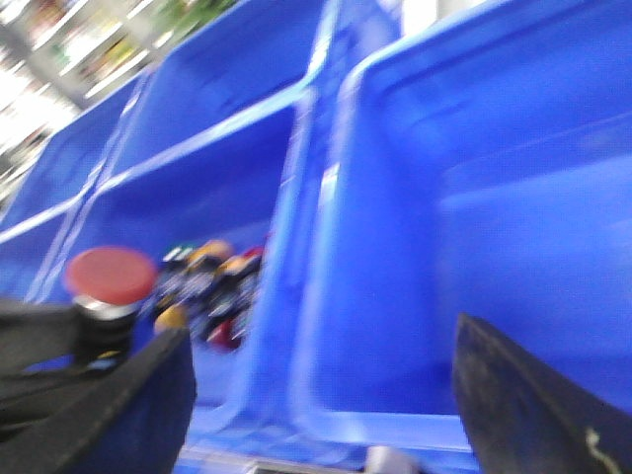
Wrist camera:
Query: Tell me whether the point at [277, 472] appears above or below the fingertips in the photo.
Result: below
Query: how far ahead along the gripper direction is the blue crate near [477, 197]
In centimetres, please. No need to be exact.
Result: 36cm
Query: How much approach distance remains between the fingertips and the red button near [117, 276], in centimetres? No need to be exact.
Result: 10cm
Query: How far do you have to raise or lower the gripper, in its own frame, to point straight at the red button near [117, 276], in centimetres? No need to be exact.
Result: 3cm down
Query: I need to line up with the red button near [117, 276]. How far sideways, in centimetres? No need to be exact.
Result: 9cm left
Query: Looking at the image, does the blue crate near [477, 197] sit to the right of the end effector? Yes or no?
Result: yes
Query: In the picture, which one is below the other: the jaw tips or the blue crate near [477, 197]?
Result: the jaw tips
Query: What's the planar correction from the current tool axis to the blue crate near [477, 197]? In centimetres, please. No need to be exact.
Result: 16cm right and 7cm down
